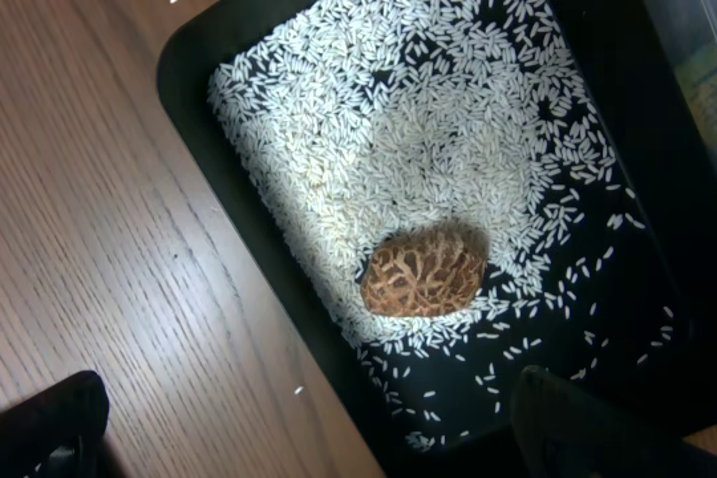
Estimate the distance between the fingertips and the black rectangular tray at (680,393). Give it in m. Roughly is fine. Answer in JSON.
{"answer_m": 0.24}

